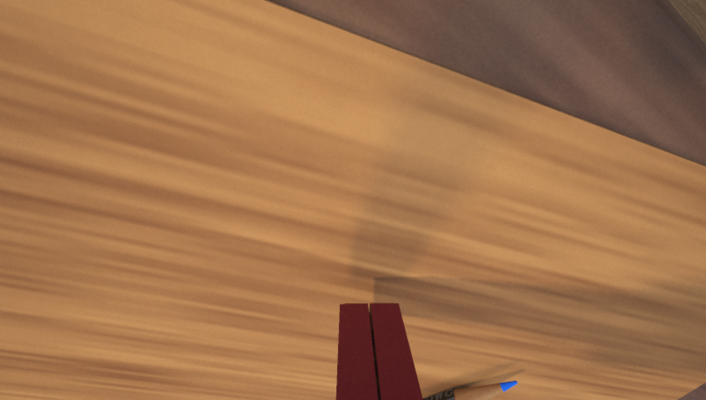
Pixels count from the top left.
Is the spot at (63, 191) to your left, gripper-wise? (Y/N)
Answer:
Y
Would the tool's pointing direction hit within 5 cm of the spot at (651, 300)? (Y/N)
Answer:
N
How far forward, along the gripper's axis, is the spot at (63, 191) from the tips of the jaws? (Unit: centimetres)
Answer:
0.7 cm
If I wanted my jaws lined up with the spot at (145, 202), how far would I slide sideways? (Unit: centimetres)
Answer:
Left by 5.0 cm
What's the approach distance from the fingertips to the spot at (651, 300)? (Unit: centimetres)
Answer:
1.1 cm
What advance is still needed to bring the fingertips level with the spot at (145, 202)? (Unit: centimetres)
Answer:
0.8 cm
